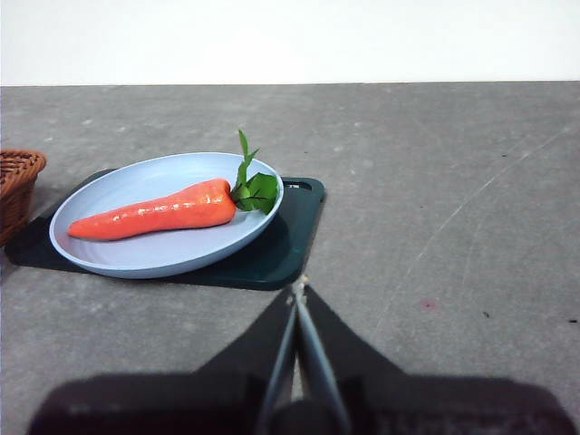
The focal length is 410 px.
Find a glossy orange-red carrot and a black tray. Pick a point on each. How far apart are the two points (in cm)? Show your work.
Glossy orange-red carrot: pixel (204, 204), depth: about 34.6 cm
Black tray: pixel (273, 260), depth: about 32.4 cm
Gap across the image: about 7.5 cm
Depth gap = 34.6 - 32.4 = 2.2 cm
Total distance = sqrt(gap across the image^2 + depth gap^2) = sqrt(7.5^2 + 2.2^2) = 7.8 cm
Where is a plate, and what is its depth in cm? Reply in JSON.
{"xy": [159, 254], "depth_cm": 34.0}
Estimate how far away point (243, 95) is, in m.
0.71
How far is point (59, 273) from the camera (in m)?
0.34
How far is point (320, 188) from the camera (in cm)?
41.1
